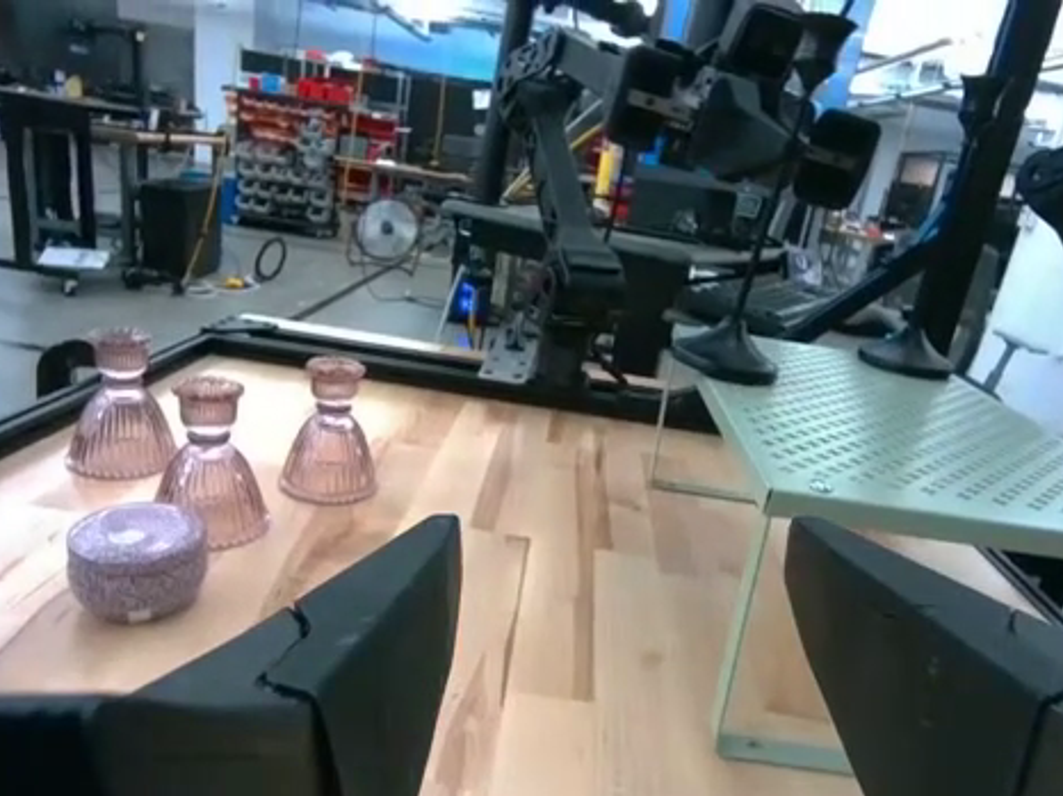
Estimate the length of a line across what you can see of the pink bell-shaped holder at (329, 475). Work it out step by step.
Actual span ≈ 9.9 cm
Opposite edges: (327, 356), (327, 502)
Span in the image = 502 − 356 = 146 px
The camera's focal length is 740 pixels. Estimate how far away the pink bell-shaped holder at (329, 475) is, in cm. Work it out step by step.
Depth = focal length × actual span ÷ span in the image = 740 × 9.9 ÷ 146 = 50.2 cm
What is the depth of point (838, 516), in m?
0.295
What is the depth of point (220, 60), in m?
4.027
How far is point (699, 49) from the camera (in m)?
0.495
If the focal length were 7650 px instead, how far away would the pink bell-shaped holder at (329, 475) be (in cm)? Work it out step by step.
Depth = focal length × actual span ÷ span in the image = 7650 × 9.9 ÷ 146 = 518.7 cm
